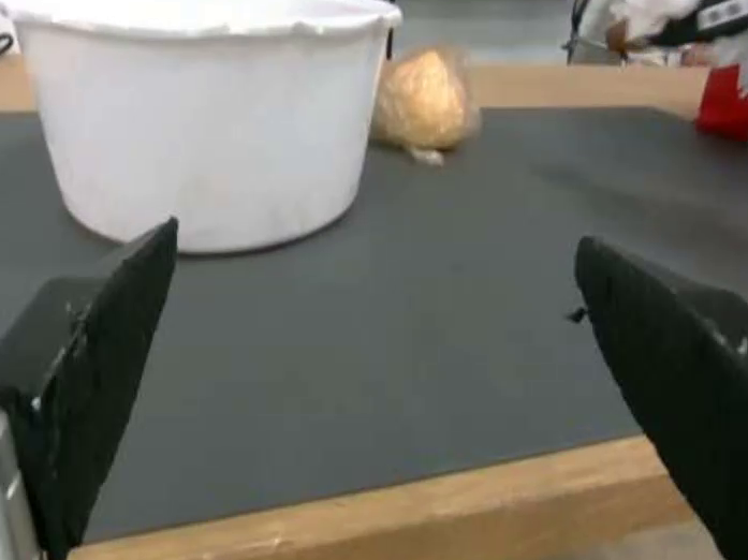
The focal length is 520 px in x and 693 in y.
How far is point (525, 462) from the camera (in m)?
0.175
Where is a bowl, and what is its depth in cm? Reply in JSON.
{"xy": [202, 111], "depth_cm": 23.0}
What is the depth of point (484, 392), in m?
0.200
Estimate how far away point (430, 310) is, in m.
0.243
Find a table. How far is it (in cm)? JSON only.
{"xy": [378, 529], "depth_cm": 15.5}
